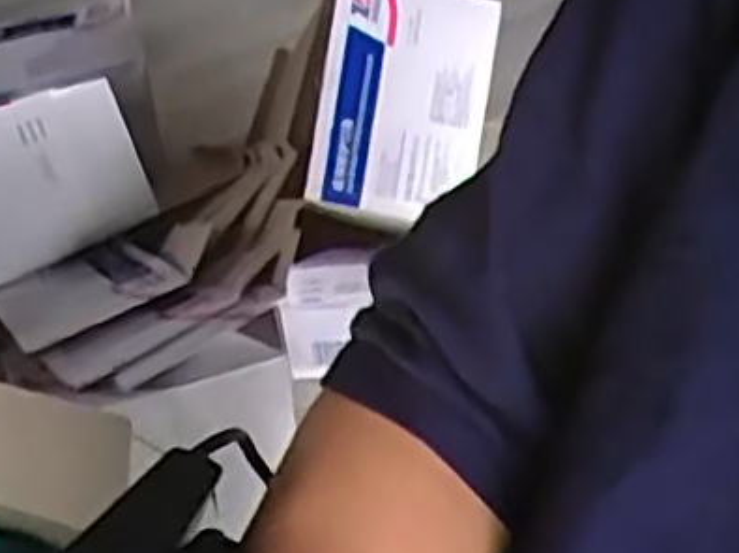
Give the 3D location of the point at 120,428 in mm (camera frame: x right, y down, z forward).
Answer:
(-138, 85, 669)

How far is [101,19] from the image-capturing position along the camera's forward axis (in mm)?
1598

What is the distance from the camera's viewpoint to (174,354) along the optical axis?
1.11m

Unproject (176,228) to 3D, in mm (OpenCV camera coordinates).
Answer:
(-214, -53, 1332)

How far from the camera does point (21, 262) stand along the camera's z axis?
140.5cm

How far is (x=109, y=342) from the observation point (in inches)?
44.72

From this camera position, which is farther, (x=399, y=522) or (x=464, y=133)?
(x=464, y=133)

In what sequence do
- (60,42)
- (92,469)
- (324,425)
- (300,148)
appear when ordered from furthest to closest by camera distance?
(60,42) > (300,148) > (92,469) > (324,425)

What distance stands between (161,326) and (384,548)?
2.796 feet

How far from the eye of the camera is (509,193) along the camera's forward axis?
0.33 meters

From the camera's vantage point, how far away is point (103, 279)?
1.24 meters

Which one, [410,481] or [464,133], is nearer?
[410,481]

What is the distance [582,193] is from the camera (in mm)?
302

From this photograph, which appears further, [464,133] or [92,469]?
[464,133]

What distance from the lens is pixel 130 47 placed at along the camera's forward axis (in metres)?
1.75

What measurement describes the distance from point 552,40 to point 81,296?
95.0 centimetres

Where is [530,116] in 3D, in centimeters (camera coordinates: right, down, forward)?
(4.4, -4.3, 31.9)

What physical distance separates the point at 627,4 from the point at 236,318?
872mm

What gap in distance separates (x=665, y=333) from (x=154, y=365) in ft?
2.89

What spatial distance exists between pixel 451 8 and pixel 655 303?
3.625ft

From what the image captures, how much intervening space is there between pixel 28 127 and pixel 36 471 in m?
0.64

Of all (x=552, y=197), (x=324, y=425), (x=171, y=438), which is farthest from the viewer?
(x=171, y=438)

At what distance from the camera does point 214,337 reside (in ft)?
3.66
